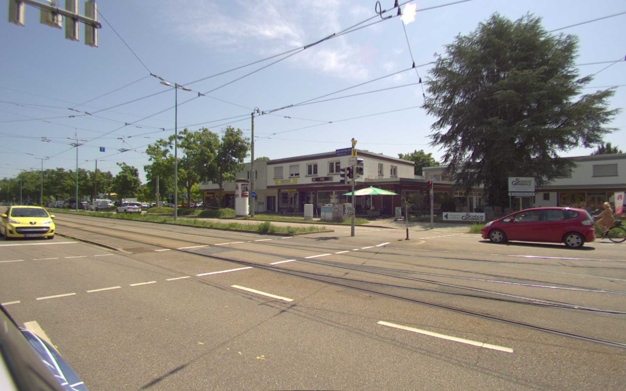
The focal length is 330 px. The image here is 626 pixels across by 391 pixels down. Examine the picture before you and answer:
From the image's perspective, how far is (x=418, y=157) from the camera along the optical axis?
5669 cm

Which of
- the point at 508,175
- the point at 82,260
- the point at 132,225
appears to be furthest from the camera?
the point at 508,175

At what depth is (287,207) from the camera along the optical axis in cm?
4285

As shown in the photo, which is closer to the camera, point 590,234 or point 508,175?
point 590,234

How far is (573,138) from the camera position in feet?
93.2

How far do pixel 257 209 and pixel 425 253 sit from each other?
38.4 meters

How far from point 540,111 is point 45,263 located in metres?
31.5

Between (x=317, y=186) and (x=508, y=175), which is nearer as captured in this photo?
(x=508, y=175)

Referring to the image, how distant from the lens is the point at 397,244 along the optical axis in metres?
12.5

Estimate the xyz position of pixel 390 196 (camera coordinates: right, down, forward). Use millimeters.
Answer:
(8585, 210, 34111)

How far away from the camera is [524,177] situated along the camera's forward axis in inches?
1116

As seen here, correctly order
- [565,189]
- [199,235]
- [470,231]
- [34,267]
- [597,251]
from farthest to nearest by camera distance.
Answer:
[565,189] → [470,231] → [199,235] → [597,251] → [34,267]

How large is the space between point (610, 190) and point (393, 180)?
2690cm

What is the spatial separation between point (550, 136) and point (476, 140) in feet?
20.5

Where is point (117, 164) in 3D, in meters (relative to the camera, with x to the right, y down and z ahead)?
(-37.62, -5.75, 64.28)

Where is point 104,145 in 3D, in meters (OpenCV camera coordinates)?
(-15.06, -3.52, 24.09)

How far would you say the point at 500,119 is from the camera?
3095cm

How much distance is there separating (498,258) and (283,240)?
26.3ft

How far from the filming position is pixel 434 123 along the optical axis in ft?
105

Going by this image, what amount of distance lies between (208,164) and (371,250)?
30.5m

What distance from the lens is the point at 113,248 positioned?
10.9m

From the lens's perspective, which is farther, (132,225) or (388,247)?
(132,225)

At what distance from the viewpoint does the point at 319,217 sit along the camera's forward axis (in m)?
35.0
